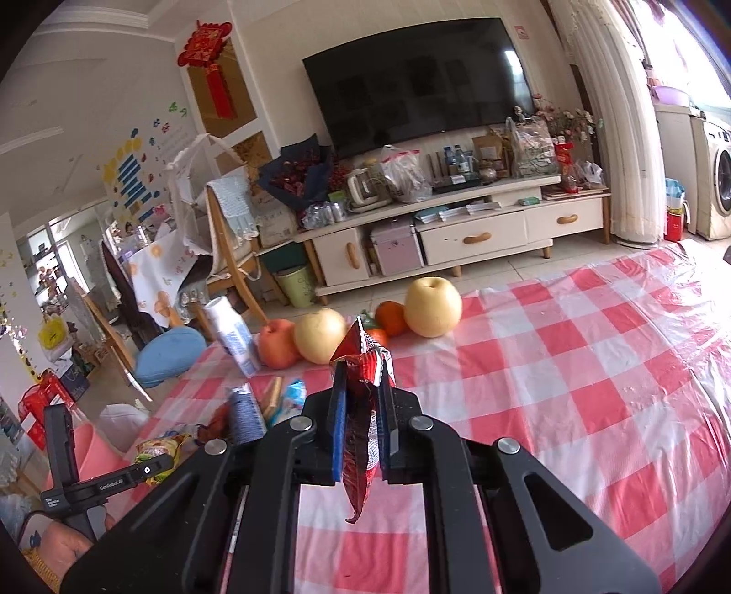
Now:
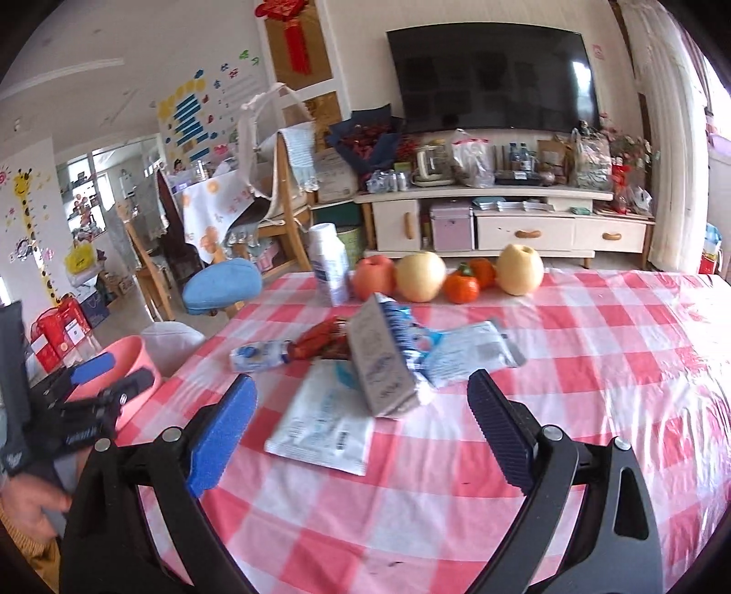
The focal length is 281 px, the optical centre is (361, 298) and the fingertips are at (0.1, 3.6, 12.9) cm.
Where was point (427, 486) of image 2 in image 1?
[309, 575]
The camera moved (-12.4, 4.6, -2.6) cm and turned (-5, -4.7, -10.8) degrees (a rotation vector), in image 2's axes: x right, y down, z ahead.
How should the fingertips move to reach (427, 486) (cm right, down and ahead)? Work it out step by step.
Same point in image 1: (309, 575)
Lens distortion: too large to triangulate
Depth ≈ 18.8 cm
Right of the camera ≈ 5.5 cm
Down from the camera ≈ 15.5 cm
Offset = (right, down, depth) - fingertips = (5.5, 15.5, 18.8) - (0.1, 3.6, 12.9) = (5.4, 11.9, 5.9) cm
Between the fingers? no
